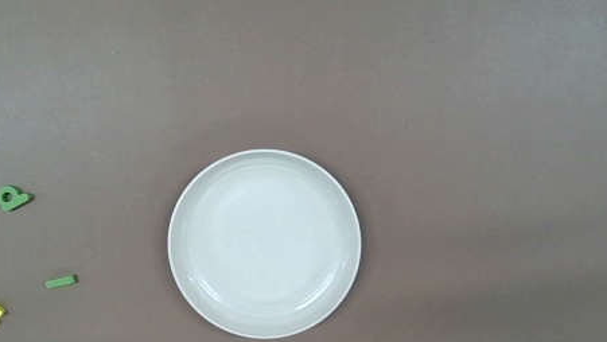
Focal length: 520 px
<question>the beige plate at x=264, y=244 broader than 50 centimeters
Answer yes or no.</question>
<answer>no</answer>
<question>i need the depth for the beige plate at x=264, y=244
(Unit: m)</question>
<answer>Depth: 0.555 meters.</answer>
